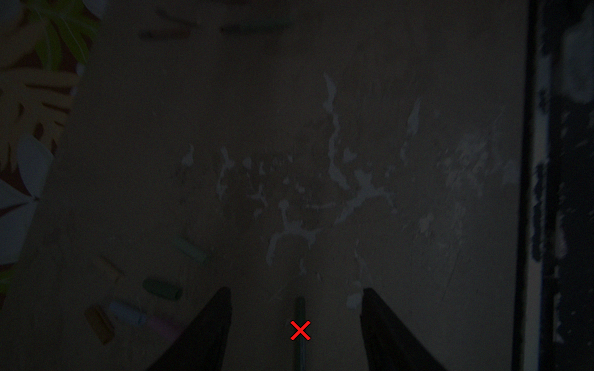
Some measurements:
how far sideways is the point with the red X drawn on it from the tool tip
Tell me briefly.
Looks like 0.7 cm to the right.

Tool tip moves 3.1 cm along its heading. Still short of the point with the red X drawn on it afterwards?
yes

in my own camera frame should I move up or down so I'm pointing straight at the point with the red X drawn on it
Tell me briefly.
Nudge it down.

